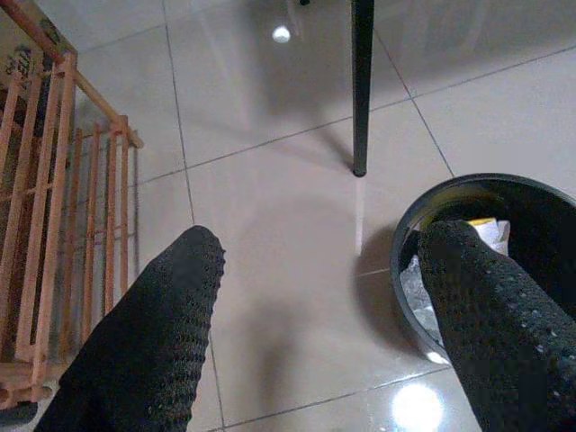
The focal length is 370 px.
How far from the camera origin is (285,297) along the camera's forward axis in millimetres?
711

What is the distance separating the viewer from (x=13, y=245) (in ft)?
1.861

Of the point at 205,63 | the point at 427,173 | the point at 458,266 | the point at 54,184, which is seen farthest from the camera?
the point at 205,63

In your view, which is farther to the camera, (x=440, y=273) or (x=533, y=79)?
(x=533, y=79)

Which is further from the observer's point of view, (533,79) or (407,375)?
(533,79)

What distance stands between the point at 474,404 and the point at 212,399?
0.684 m

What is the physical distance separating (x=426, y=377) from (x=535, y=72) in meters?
0.693

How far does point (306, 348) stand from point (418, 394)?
20.4 centimetres

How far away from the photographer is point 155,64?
3.258ft

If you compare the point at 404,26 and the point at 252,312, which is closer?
the point at 252,312

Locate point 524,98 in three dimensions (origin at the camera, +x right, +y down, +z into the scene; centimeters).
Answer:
(50.2, -25.2, 77.8)

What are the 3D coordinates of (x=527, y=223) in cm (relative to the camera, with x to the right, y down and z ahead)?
(33.6, 1.1, 51.2)

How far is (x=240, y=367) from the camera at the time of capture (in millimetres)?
676

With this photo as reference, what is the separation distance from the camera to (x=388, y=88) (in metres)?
0.847

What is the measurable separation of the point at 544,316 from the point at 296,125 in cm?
82.3

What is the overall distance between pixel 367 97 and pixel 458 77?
392mm

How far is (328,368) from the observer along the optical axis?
2.131ft

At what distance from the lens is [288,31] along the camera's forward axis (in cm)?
96.2

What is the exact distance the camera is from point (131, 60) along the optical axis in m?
1.011

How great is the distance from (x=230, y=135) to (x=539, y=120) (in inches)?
26.50

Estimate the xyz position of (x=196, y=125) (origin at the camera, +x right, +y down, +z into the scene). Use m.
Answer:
(-0.234, -0.223, 0.900)

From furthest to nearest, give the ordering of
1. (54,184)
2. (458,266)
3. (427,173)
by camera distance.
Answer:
(427,173) > (54,184) > (458,266)

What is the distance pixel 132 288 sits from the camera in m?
0.075
